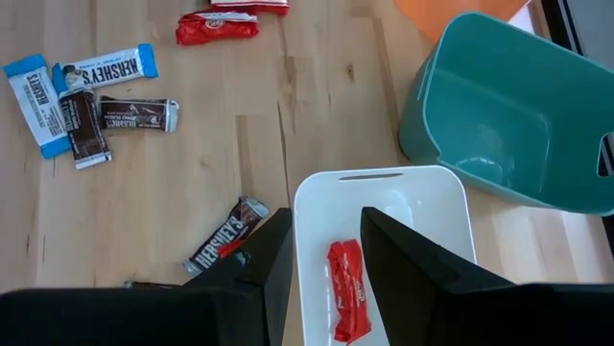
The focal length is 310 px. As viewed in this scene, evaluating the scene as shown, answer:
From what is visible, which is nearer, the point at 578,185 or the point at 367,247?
the point at 367,247

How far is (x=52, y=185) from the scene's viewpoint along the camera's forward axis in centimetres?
27.7

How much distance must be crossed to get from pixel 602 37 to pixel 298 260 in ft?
1.524

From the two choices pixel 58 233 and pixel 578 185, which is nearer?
pixel 58 233

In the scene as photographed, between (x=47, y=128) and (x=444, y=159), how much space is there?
387 millimetres

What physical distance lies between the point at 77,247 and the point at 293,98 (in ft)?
0.793

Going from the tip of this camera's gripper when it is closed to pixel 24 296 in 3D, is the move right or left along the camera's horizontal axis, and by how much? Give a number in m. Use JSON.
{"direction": "left", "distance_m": 0.042}

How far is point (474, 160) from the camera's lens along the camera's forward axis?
13.43 inches

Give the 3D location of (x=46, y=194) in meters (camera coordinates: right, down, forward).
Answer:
(-0.229, 0.021, 0.275)

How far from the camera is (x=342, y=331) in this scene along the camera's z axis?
274 millimetres

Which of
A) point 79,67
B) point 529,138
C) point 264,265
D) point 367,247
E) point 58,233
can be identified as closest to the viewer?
point 264,265

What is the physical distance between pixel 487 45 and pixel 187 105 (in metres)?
0.305

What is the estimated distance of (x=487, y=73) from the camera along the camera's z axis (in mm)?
338

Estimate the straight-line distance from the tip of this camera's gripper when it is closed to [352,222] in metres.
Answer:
0.203

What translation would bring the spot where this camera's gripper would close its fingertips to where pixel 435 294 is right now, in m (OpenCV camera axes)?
(0.015, 0.005, -0.049)

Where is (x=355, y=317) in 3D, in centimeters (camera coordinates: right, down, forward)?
(4.5, 12.9, 27.5)

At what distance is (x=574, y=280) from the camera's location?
334 millimetres

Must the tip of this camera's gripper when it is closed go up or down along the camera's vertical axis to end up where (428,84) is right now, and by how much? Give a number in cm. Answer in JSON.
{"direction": "up", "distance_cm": 9.2}

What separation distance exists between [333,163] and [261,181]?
2.95 inches

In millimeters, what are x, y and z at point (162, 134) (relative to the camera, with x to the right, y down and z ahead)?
(-137, -35, 300)

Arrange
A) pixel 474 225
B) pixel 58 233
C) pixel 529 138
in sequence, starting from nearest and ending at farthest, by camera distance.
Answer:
1. pixel 58 233
2. pixel 474 225
3. pixel 529 138

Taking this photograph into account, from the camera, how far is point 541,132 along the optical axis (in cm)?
36.0

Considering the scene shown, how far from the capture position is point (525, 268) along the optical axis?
0.330 metres

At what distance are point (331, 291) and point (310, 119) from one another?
6.68 inches

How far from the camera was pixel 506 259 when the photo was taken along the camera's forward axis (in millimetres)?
329

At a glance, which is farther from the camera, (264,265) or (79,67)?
(79,67)

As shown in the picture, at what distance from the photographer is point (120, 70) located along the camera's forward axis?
29.6 centimetres
